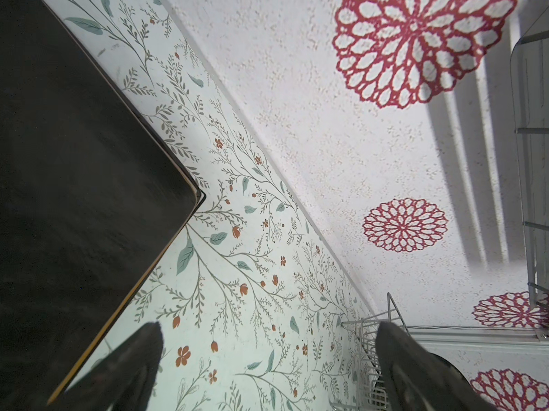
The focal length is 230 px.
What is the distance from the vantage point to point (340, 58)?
1.176 feet

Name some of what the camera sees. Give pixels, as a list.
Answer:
- rack (362, 341)

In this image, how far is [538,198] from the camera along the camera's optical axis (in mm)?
307

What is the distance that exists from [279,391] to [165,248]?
0.868 ft

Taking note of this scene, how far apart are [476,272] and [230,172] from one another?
2.079 feet

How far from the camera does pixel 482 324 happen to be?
0.692 meters

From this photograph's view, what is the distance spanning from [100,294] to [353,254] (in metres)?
0.606

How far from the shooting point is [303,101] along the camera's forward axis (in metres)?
0.413

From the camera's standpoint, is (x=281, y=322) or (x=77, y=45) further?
(x=281, y=322)

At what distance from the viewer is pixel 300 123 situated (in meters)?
0.441

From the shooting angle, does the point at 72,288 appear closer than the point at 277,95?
Yes

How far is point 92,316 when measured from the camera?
0.466 ft

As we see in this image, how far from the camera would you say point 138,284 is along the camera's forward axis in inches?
6.57

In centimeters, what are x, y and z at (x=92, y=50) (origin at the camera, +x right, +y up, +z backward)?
(-18.6, 14.9, -23.0)

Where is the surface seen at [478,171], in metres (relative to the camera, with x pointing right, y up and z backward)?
(0.363, 0.057, -0.419)

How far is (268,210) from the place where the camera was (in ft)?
1.332

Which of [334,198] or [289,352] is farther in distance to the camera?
[334,198]

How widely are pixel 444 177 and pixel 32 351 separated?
0.566 meters
